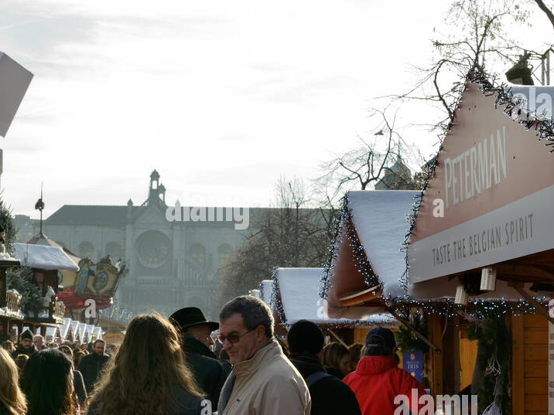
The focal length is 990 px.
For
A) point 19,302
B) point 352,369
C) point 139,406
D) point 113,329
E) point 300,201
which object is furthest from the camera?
point 113,329

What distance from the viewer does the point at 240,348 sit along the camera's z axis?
4747 mm

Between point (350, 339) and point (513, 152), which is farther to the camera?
point (350, 339)

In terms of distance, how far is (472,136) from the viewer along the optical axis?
677 cm

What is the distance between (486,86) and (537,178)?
1.17m

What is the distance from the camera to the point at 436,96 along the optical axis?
916 inches

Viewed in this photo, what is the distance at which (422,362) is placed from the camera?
1211 centimetres

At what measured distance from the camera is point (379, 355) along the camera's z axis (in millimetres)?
7336

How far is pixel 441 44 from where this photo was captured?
77.5 feet

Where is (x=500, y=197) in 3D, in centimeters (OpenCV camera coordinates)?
(132, -6, 599)

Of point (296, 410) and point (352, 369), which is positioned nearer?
point (296, 410)

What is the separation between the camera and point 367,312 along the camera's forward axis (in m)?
13.6

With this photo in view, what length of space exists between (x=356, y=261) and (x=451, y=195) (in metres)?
4.34

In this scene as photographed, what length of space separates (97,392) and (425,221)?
4.59 meters

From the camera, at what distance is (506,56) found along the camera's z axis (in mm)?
23305

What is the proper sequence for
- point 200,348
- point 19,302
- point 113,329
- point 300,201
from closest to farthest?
point 200,348
point 19,302
point 300,201
point 113,329

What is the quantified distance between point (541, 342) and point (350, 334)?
50.1 feet

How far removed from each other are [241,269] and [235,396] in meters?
62.3

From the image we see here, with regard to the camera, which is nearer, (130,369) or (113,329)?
(130,369)

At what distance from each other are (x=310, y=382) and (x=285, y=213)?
150 feet

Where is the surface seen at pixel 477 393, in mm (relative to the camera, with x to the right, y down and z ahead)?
(1856, 1729, 9297)

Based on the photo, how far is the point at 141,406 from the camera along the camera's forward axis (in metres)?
3.78

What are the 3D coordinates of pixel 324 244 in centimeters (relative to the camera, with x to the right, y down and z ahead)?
(225, 177, 4752)
